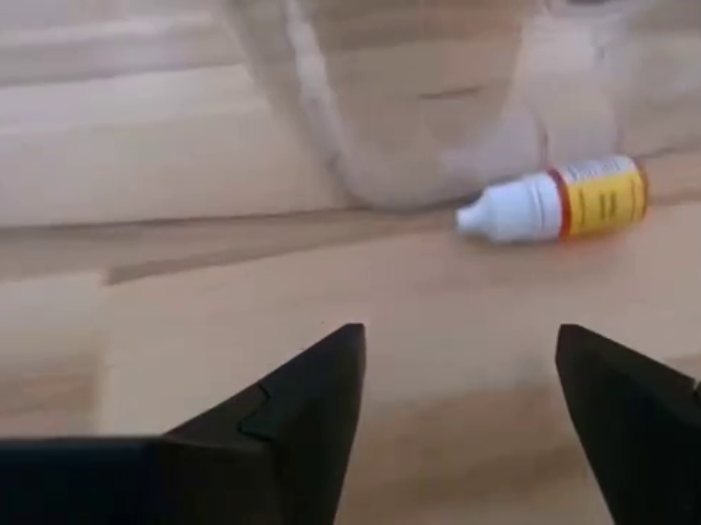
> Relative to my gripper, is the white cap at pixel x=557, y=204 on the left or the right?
right
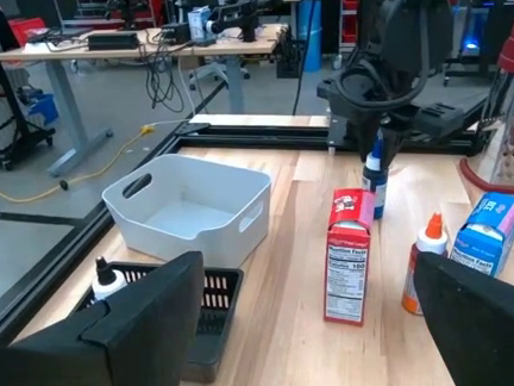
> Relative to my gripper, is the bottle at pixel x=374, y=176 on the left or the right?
right
